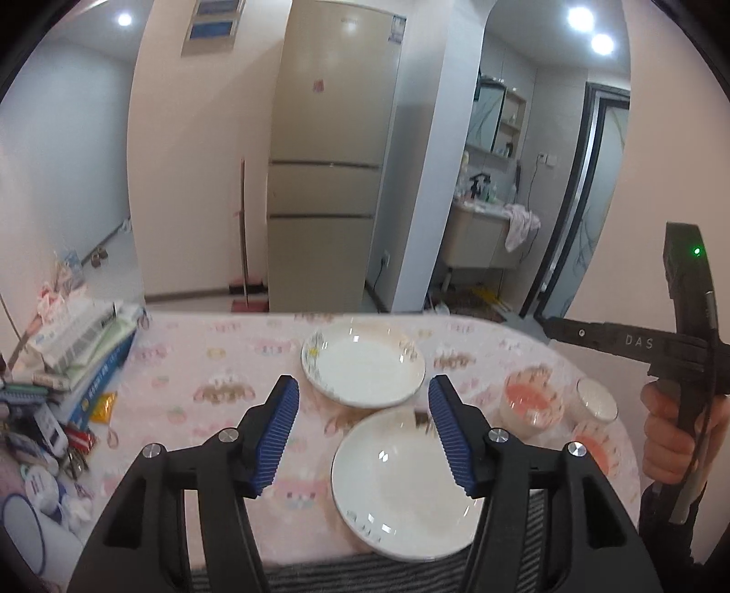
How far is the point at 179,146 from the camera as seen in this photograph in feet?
3.787

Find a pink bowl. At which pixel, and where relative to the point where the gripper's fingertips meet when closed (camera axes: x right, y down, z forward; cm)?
[529, 402], offset (29.3, 13.3, 28.3)

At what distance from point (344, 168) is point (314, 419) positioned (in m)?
1.091

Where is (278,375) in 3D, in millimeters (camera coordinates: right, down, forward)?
(-137, 109, 424)

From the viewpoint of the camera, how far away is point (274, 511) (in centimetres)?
24.4

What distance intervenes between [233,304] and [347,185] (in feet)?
3.475

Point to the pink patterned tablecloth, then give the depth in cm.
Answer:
(205, 365), 40.8 cm

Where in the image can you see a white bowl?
(598, 399)

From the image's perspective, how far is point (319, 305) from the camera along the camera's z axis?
59.57 inches

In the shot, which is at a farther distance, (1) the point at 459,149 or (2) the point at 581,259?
(2) the point at 581,259

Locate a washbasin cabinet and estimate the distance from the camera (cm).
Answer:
(479, 237), 168.0 cm

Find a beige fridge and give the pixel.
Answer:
(333, 160)

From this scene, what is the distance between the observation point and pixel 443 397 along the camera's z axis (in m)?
0.100

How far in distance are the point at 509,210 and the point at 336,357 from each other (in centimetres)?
181.6

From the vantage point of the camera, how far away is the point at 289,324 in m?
0.538

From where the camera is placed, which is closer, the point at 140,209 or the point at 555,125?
the point at 140,209

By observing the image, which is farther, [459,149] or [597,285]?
[459,149]

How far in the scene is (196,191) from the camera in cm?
134.3

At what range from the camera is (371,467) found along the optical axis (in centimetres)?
30.5

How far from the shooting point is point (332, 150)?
3.515 feet

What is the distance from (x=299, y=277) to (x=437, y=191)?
2.888 feet

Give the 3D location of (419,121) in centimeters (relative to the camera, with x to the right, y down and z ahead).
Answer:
(30.4, -101.8, 126.9)
